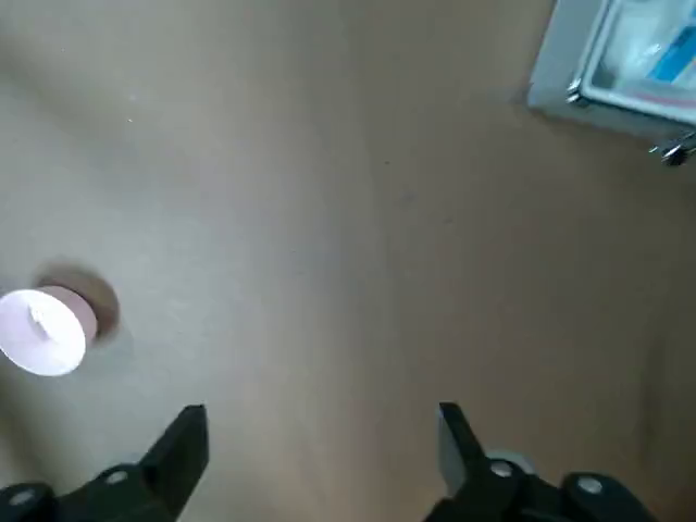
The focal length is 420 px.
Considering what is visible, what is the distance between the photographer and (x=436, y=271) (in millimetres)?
524

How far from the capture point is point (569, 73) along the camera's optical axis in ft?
1.29

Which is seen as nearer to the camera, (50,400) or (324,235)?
(324,235)

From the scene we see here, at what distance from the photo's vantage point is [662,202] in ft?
1.59

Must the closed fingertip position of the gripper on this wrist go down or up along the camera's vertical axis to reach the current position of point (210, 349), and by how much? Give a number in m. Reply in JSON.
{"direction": "down", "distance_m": 0.064}

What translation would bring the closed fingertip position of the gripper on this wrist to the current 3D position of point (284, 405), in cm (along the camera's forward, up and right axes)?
(44.2, -14.8, -8.4)

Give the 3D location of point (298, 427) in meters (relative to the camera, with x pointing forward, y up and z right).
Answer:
(0.608, -0.239, -0.074)

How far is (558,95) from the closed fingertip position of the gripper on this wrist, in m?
0.38

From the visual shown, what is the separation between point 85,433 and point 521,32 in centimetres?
79.0

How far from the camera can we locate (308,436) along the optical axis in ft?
2.01

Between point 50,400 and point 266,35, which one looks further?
point 50,400

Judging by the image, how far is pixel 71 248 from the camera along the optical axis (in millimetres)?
540

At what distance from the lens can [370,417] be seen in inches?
23.50

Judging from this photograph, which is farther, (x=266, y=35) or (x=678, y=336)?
(x=678, y=336)

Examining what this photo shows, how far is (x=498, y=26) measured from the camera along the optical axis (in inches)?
17.12

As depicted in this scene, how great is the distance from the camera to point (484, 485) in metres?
0.09

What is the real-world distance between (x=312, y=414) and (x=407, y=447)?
146mm

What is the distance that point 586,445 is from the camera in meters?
0.59

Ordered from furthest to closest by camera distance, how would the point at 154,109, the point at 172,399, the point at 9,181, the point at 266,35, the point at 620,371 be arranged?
the point at 172,399 > the point at 620,371 > the point at 9,181 > the point at 154,109 > the point at 266,35

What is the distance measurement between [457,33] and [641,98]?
18.7cm

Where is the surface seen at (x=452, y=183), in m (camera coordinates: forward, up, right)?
(0.489, 0.093, 0.120)

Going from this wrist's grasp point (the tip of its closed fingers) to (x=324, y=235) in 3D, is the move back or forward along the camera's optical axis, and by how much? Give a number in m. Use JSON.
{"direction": "forward", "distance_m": 0.361}

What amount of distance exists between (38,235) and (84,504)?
0.57m

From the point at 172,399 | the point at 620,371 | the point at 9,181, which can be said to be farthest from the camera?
the point at 172,399

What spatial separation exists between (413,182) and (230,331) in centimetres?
30.8

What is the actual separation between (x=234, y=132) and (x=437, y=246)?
0.901 feet

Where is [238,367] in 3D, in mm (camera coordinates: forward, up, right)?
(582, -144, -153)
